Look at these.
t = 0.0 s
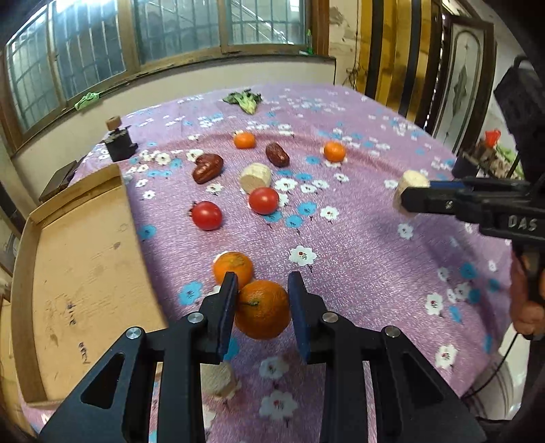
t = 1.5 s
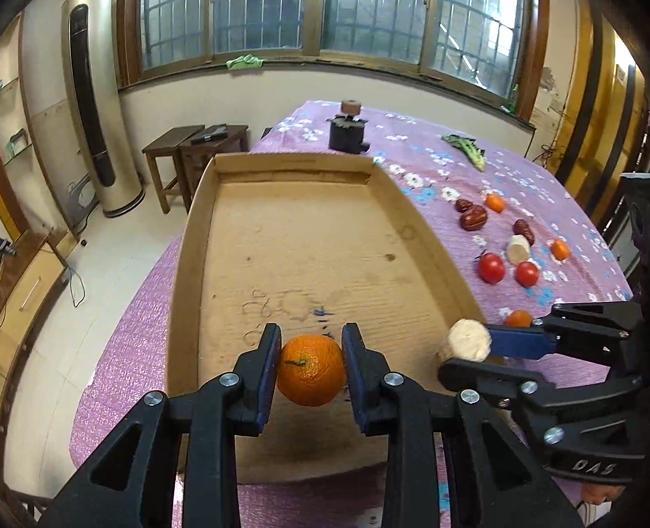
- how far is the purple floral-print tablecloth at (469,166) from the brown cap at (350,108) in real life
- ~289 mm.
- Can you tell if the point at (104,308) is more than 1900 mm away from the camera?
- No.
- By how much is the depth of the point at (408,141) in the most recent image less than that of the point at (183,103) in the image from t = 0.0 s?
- 80 mm.
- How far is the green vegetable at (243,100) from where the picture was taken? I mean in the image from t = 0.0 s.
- ~479 mm.
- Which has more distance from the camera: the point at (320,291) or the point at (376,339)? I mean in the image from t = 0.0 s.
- The point at (320,291).
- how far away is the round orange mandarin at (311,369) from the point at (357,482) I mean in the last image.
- ~86 mm.
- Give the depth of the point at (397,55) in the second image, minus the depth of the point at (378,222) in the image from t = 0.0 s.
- 862 mm.
